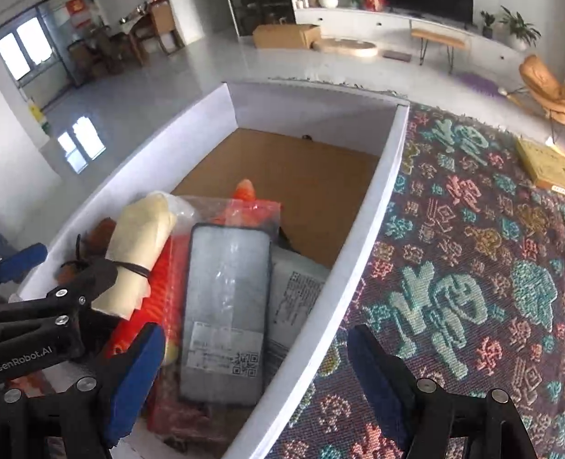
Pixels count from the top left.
(1) Which object has the greater depth, point x=155, y=28 or point x=206, y=129?
Solution: point x=155, y=28
(2) Kindly provide the distance between point x=258, y=36 and point x=229, y=26.
Solution: 1.24 m
(3) Report the point-to-point distance between point x=252, y=51 and point x=236, y=197.
Solution: 2.94 m
(4) Tell me the distance from the viewpoint to point x=427, y=225.
Solution: 0.33 m
(5) How far back from the lens is point x=252, y=51?
Solution: 2.57 m
